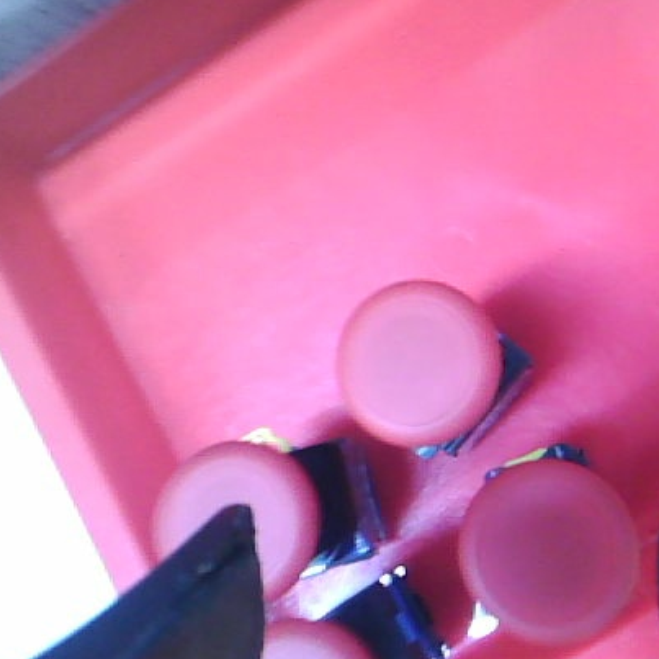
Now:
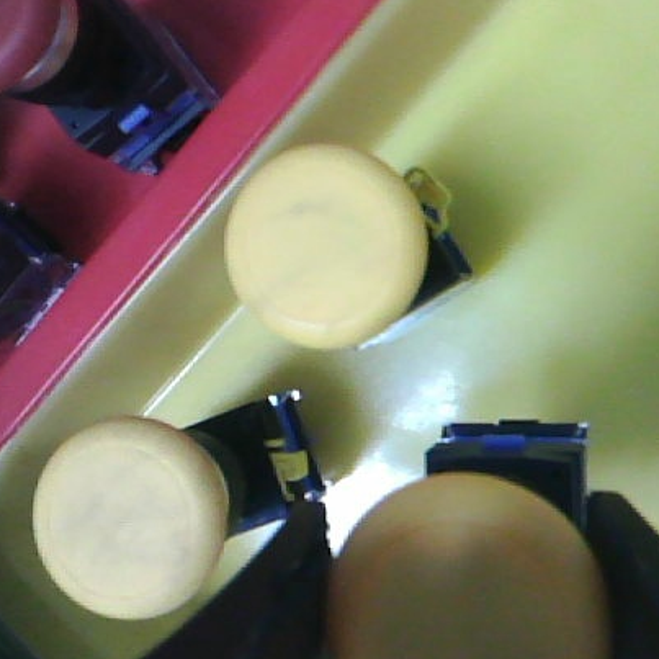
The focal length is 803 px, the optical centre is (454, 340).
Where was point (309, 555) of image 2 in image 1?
on the gripper
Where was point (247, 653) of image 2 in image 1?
on the gripper
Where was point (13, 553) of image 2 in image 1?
out of view
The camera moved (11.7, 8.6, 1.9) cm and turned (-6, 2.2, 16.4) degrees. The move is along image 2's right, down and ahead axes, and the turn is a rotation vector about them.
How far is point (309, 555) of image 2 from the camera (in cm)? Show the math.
Match in image 1: it moves with the camera, so can't triangulate
Depth by eye ≈ 9.5 cm
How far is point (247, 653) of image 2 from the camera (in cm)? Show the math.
Match in image 1: it moves with the camera, so can't triangulate
Depth by eye ≈ 7.5 cm
